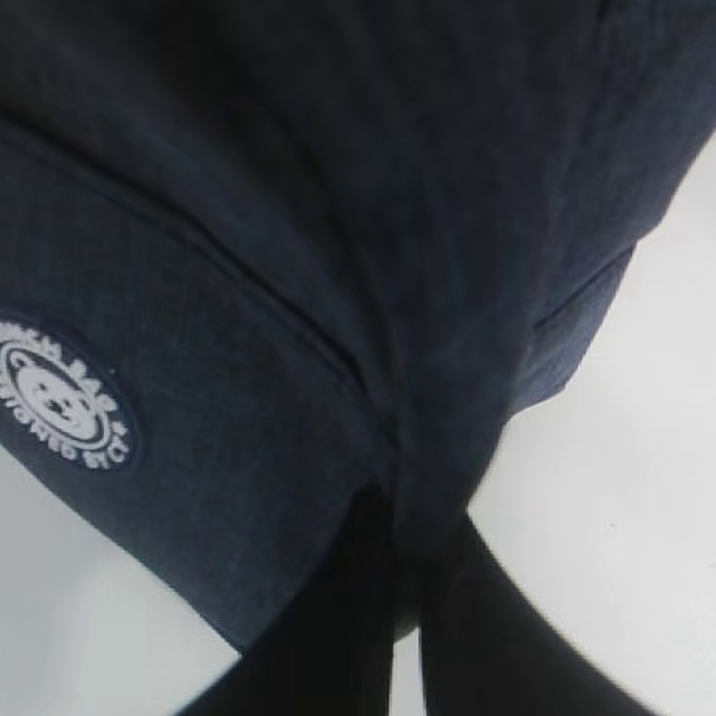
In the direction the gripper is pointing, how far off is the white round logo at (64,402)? That'd be 2.9cm.
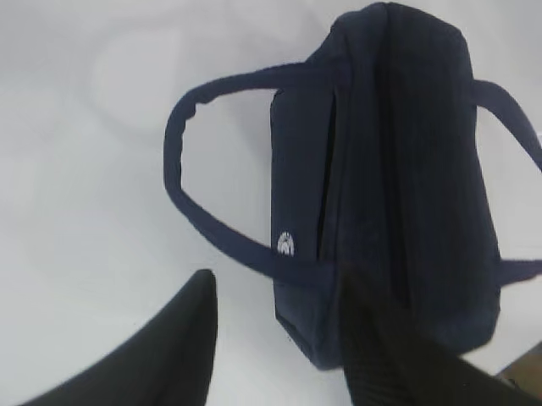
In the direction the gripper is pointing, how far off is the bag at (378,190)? That'd be 11.7cm.
